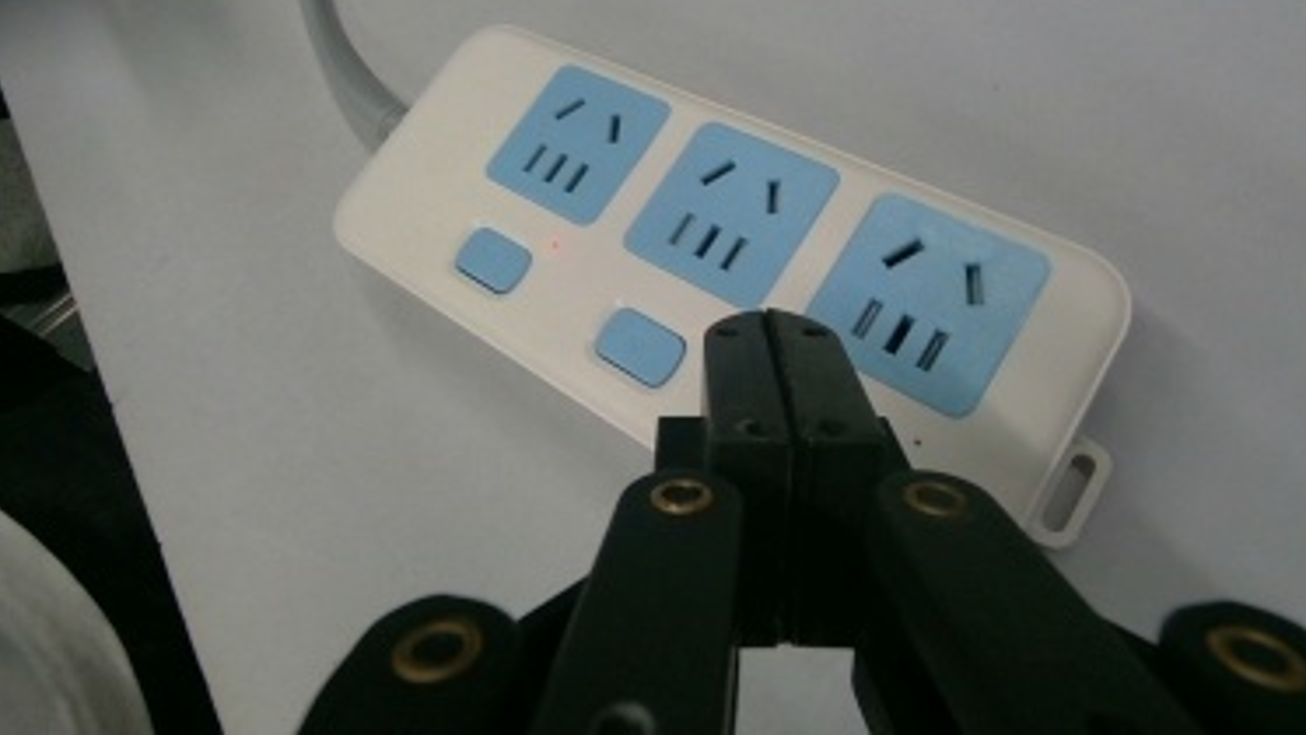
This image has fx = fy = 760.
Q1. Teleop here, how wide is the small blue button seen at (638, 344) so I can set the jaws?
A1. 1.1 cm

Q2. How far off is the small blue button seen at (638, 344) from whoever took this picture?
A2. 14.9 cm

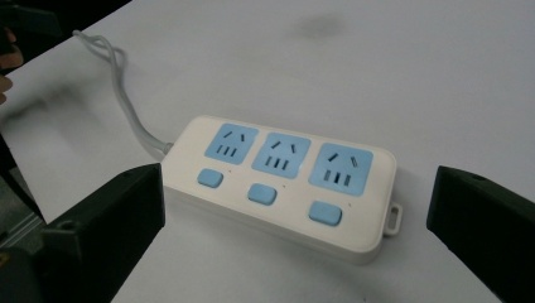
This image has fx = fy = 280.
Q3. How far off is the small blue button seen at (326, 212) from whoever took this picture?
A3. 16.1 cm

